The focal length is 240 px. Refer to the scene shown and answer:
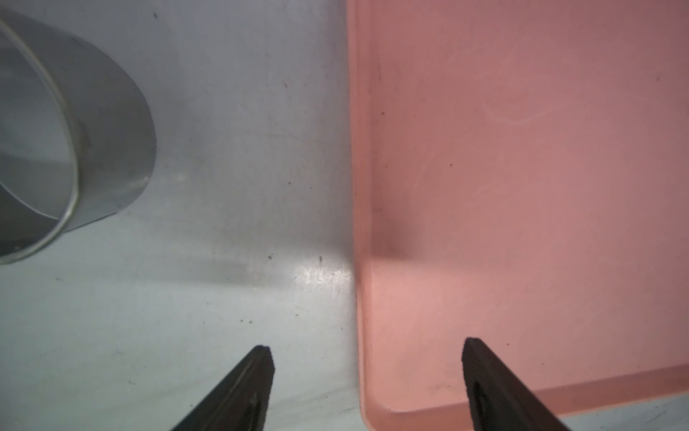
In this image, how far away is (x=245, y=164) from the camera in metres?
0.102

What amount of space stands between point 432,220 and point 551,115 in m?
0.070

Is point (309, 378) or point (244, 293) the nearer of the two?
point (244, 293)

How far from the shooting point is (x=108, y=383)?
0.403ft

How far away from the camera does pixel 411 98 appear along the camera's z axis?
0.334 ft

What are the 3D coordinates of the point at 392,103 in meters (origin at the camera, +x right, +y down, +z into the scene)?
(0.018, -0.044, 0.101)

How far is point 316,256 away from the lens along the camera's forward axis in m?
0.118

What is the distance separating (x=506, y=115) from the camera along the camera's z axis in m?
0.109

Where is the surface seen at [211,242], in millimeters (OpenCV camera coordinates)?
(-63, 12, 109)

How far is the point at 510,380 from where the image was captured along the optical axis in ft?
0.232

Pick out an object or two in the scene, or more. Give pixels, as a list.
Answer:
- ring (108, 130)

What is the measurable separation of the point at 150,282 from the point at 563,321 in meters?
0.231

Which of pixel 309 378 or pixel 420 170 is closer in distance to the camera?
pixel 420 170

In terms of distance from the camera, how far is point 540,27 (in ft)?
0.328

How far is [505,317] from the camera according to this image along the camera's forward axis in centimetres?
14.4

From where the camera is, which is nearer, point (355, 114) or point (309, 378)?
point (355, 114)

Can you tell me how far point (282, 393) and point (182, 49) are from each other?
164 mm

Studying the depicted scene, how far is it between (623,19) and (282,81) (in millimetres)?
147
